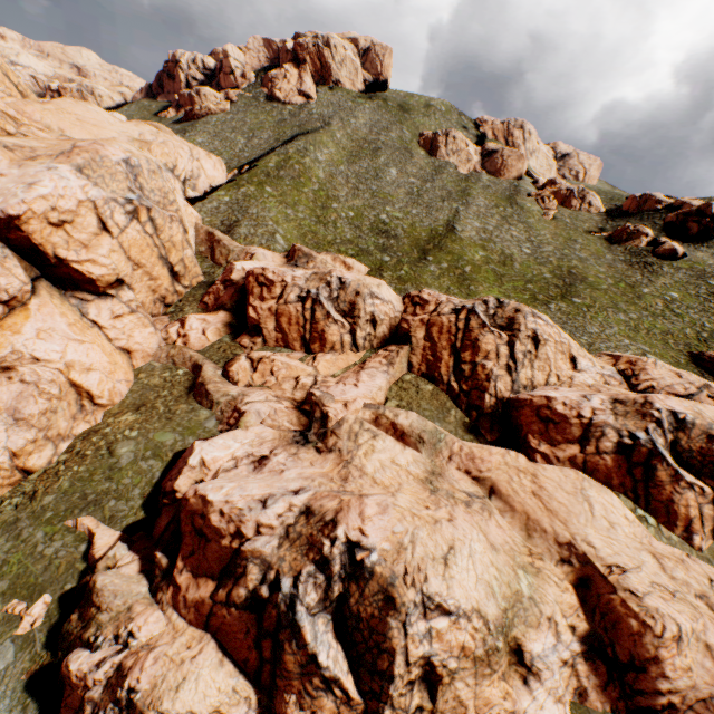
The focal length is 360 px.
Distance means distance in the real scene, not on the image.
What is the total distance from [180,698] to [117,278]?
106 feet

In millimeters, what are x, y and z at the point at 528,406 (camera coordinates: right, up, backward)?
(13724, -3978, -28609)

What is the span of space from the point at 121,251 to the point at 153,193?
915cm

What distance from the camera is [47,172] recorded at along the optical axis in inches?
1214

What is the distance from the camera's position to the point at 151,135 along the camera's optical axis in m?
50.0

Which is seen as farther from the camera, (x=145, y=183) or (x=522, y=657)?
(x=145, y=183)

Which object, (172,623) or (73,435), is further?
(73,435)

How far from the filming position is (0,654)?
57.7 ft

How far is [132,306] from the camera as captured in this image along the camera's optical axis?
3494 centimetres

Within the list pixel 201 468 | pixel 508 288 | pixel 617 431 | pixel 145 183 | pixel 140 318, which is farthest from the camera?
pixel 508 288

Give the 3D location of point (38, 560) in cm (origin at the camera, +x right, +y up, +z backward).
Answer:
(-1853, -1184, -2077)

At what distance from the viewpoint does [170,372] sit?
3409cm

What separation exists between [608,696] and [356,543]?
1421 cm

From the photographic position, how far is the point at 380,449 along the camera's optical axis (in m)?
26.4

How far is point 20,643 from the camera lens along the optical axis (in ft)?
58.7

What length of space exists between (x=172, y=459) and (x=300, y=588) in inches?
616

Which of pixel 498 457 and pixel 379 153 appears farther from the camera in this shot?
pixel 379 153

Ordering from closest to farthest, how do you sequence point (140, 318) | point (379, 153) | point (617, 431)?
point (617, 431)
point (140, 318)
point (379, 153)

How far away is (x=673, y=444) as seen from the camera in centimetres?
2580

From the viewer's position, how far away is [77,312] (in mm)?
32281

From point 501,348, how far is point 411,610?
24.4 metres

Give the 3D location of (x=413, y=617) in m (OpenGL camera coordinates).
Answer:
(2.38, -11.01, -15.09)

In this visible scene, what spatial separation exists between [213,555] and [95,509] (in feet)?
35.4
